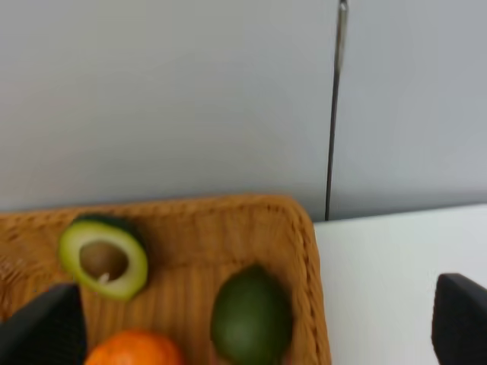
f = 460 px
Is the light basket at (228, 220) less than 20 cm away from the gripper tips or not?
nope
